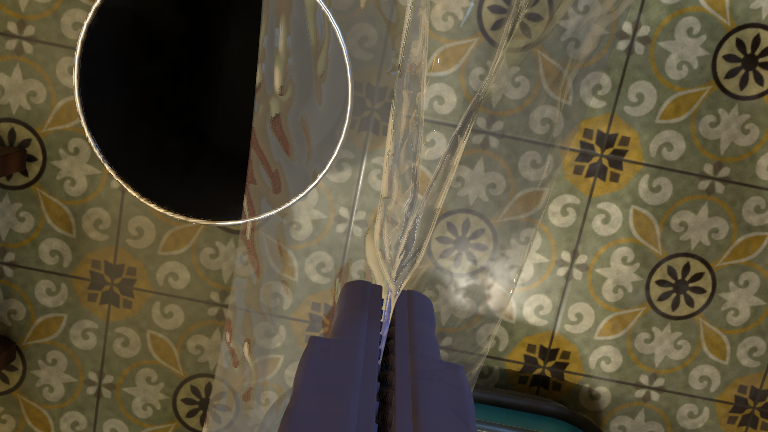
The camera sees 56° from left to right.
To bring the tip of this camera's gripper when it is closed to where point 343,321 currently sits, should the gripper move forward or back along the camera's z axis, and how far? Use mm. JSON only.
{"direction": "back", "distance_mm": 35}

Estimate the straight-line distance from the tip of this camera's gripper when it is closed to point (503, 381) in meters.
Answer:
0.839

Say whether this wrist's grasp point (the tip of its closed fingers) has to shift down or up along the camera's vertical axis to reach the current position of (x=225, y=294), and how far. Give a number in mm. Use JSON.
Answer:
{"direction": "down", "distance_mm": 75}

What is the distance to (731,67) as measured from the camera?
2.970 ft

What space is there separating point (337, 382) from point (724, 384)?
1.007 meters

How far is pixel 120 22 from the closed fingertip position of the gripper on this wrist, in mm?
607

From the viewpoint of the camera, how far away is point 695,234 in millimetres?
954

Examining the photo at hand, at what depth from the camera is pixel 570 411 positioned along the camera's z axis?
0.905 meters

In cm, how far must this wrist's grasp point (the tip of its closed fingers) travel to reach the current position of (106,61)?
60.4

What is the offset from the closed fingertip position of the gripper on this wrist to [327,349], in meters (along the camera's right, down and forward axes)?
(-0.011, -0.003, -0.053)

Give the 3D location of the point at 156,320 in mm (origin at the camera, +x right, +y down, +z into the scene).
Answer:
(-311, 143, 989)

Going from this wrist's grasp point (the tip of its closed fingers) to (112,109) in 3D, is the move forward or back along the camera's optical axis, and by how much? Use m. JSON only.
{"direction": "forward", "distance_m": 0.523}

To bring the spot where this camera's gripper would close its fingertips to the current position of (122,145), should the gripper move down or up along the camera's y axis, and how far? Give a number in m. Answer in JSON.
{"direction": "up", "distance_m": 0.101}

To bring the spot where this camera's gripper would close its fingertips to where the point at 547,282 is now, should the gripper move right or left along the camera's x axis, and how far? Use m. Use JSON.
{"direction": "right", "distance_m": 0.220}

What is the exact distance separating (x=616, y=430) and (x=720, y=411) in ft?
0.477

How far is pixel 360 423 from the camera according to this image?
12.7 centimetres

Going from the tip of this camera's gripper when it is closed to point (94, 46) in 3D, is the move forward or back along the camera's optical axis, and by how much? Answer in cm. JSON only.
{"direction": "forward", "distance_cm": 47.3}

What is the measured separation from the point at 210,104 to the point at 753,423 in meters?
0.859

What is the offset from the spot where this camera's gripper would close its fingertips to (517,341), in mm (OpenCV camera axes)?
(183, 141, 784)

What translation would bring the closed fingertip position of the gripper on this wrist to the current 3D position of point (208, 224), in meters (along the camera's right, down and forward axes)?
(-0.166, -0.023, 0.484)
